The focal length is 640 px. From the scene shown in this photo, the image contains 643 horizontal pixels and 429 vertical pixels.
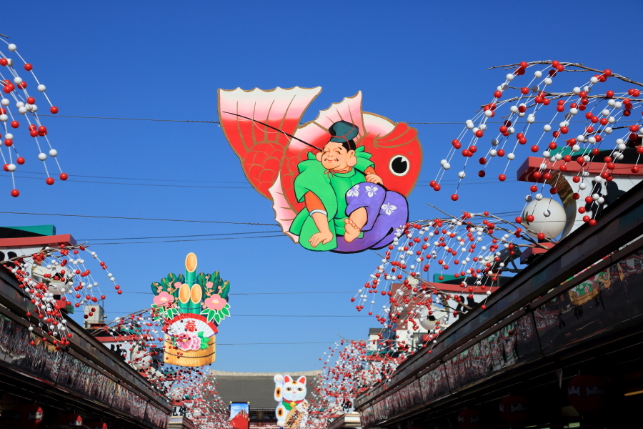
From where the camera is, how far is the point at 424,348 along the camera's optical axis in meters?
15.5

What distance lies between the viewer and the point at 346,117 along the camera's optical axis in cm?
1555

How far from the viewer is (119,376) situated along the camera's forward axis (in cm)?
1781

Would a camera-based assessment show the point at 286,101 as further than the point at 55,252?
Yes

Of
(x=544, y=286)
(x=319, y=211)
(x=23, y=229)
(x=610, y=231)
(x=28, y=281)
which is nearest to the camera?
(x=610, y=231)

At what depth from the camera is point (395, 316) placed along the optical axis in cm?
1495

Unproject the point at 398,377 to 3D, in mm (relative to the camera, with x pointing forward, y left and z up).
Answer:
(18828, -2265, -4815)

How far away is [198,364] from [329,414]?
55.8 feet

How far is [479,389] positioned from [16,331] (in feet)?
26.1

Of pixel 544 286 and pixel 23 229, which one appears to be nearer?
pixel 544 286

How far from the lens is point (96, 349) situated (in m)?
15.1

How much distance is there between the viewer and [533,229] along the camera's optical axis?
1369 centimetres

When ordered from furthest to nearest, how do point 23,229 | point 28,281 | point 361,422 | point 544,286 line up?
point 361,422 → point 23,229 → point 28,281 → point 544,286

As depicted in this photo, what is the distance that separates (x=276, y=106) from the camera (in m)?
15.2

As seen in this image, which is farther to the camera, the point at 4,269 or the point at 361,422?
the point at 361,422

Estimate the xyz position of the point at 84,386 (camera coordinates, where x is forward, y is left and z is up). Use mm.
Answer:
(14180, 5260, -3816)

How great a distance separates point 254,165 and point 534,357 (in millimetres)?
7947

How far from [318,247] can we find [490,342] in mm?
4899

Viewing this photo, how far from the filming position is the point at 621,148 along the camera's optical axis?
6.01m

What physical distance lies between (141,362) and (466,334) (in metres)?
24.1

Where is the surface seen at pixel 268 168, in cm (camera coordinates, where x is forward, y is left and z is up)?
(1448, 121, 105)

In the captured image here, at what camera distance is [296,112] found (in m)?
15.2

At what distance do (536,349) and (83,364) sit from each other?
9821 mm
